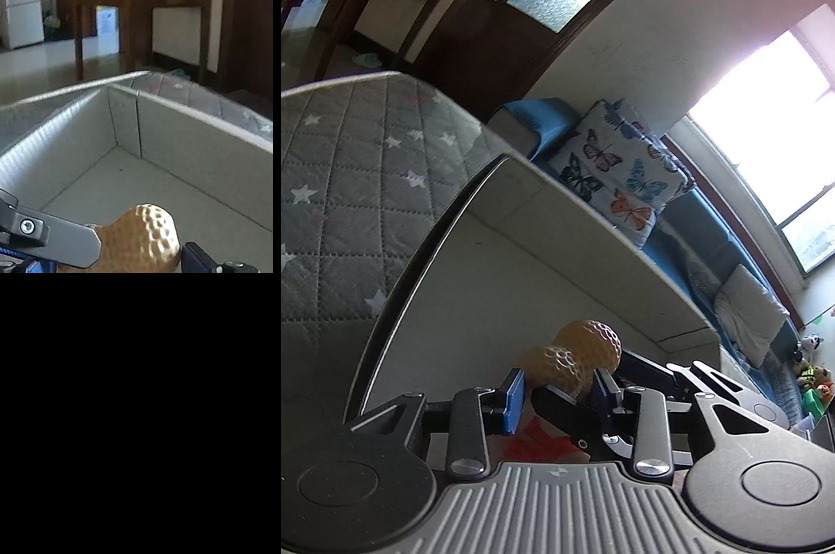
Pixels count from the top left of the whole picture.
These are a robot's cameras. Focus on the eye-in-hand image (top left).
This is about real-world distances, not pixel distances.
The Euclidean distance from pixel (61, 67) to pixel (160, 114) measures 307.5 cm.
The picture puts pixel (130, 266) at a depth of 12.3 cm.
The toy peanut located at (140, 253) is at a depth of 12.3 cm.
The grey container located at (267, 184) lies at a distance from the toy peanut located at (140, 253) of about 10.5 cm.
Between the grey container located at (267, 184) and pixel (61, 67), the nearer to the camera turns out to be the grey container located at (267, 184).
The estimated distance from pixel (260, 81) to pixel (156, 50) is 104.4 cm.
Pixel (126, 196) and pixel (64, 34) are 445.5 cm apart.
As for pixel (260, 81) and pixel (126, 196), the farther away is pixel (260, 81).
